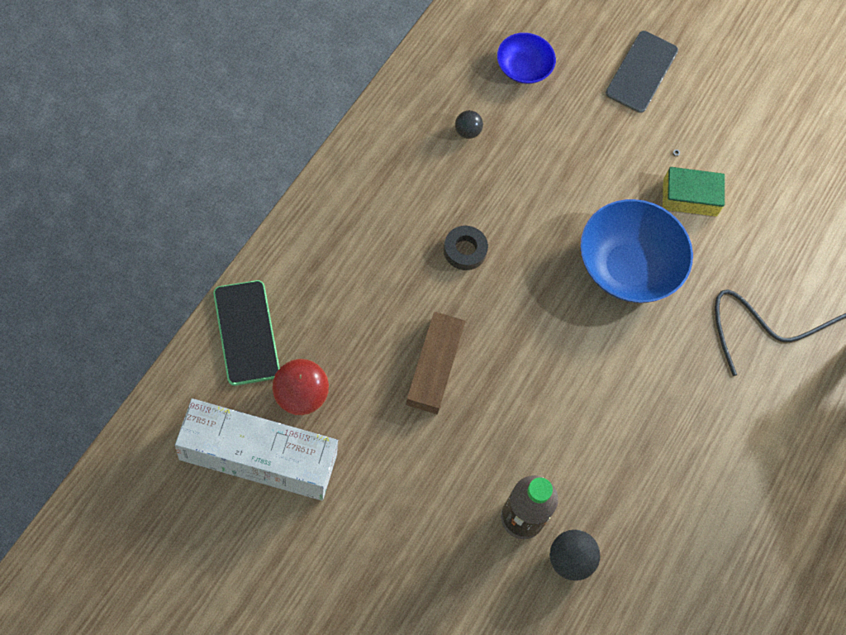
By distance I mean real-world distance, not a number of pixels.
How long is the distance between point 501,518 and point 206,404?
0.424 m

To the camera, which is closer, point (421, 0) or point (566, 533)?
point (566, 533)

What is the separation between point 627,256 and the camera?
6.275ft

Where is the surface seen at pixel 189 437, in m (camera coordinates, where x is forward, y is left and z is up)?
(1.680, 0.304, -0.157)

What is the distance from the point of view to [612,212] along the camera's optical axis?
6.229 feet

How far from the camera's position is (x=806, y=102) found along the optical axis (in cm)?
205.3

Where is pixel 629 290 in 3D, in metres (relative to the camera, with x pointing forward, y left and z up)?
(1.889, -0.304, 0.039)

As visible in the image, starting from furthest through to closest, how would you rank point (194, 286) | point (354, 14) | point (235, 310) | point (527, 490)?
point (354, 14) → point (194, 286) → point (235, 310) → point (527, 490)

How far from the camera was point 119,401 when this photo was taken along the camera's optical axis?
2.662m

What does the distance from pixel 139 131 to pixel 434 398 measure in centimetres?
141.6

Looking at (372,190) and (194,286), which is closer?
(372,190)

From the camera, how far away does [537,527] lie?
1.683m

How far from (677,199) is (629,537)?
0.512m

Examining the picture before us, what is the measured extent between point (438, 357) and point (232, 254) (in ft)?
3.684

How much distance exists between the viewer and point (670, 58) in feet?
6.736

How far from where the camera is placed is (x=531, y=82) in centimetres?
198.9

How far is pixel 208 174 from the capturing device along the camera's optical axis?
288.5 centimetres

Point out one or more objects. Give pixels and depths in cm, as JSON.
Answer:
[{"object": "bowl", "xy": [636, 250], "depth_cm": 191.8}, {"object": "block", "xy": [435, 363], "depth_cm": 179.4}]
